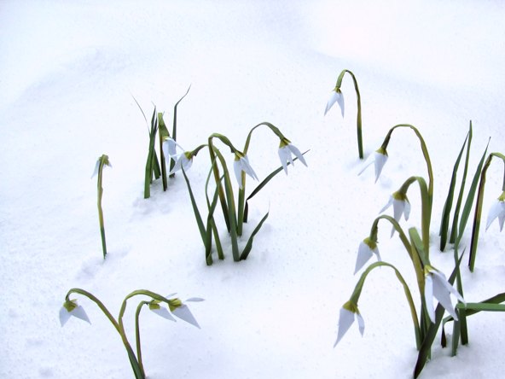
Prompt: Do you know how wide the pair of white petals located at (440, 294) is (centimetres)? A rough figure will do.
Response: 2cm.

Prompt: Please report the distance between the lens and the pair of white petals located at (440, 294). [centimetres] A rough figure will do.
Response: 52cm.

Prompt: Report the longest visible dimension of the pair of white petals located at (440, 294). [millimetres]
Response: 31mm.

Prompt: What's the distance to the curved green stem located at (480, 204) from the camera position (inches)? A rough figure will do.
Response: 28in.

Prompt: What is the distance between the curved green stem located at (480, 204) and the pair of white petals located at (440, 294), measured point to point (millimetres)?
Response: 203mm.

